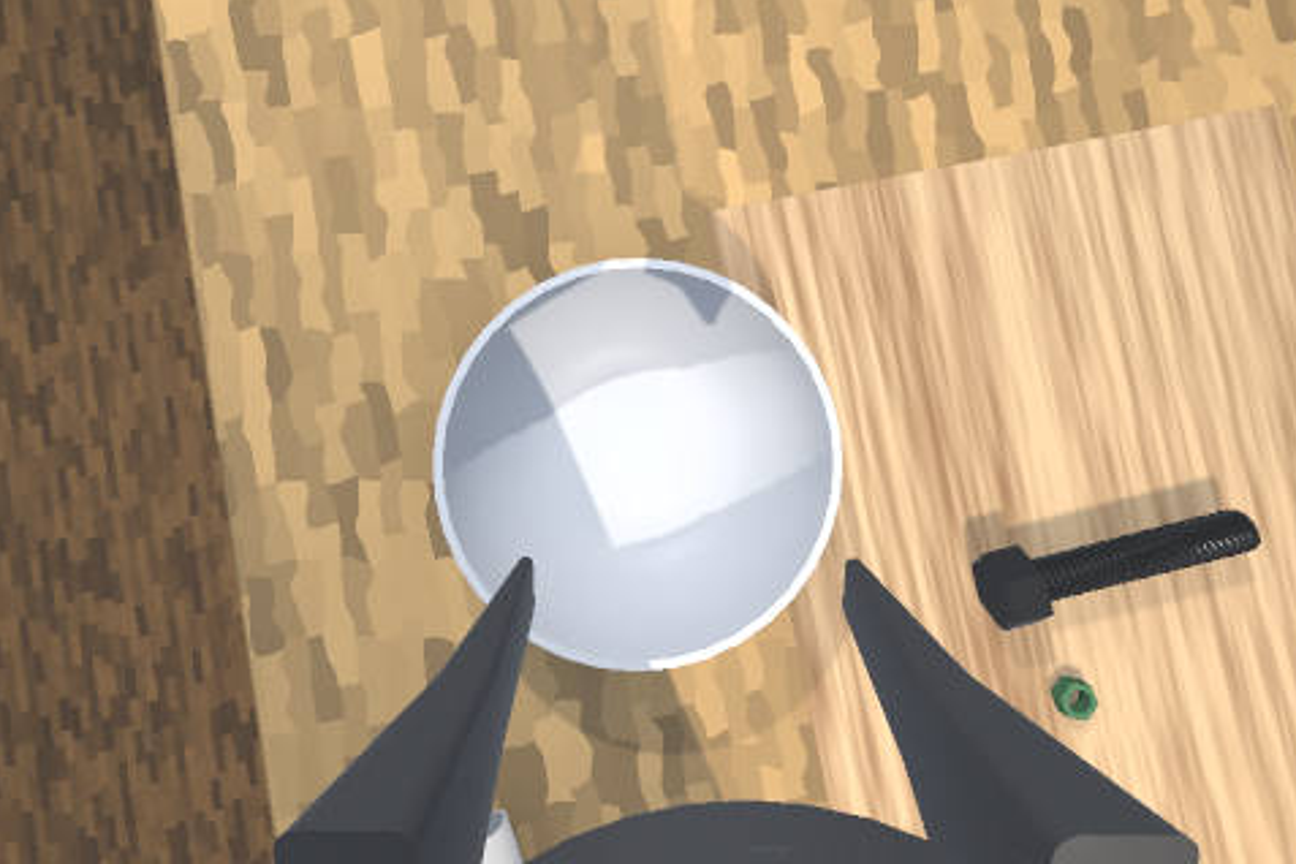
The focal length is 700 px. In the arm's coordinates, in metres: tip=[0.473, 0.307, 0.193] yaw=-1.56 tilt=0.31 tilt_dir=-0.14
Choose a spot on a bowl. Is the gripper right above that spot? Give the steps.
Bowl: pixel (639, 463)
Where the gripper would land: (658, 503)
Error right in the image ≈ -0.007 m
Error up in the image ≈ 0.015 m
Image right, in the arm's axes = (cos(yaw), sin(yaw)) = (cos(-1.56), sin(-1.56)) = (0.011, -1.000)
Image up, in the arm's axes = (-sin(yaw), cos(yaw)) = (1.000, 0.011)
Move = error right × image right + error up × image up = -0.007 × (0.011, -1.000) + 0.015 × (1.000, 0.011) = (0.015, 0.007) m
New position = tip + move = (0.473, 0.307) + (0.015, 0.007) = (0.488, 0.314) m
Distance to move = √(0.015² + 0.007²) = 0.017 m
Lined up (within 0.02 m)? 0.017 < 0.02, so yes
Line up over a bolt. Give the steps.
Bolt: pixel (1104, 563)
Where the gripper would land: (658, 503)
Error right in the image ≈ 0.159 m
Error up in the image ≈ -0.019 m
Image right, in the arm's axes = (cos(yaw), sin(yaw)) = (cos(-1.56), sin(-1.56)) = (0.011, -1.000)
Image up, in the arm's axes = (-sin(yaw), cos(yaw)) = (1.000, 0.011)
Move = error right × image right + error up × image up = 0.159 × (0.011, -1.000) + (-0.019) × (1.000, 0.011) = (-0.017, -0.159) m
New position = tip + move = (0.473, 0.307) + (-0.017, -0.159) = (0.456, 0.148) m
Distance to move = √((-0.017)² + (-0.159)²) = 0.160 m
Lined up already (within 0.02 m)? 0.160 ≥ 0.02, so no
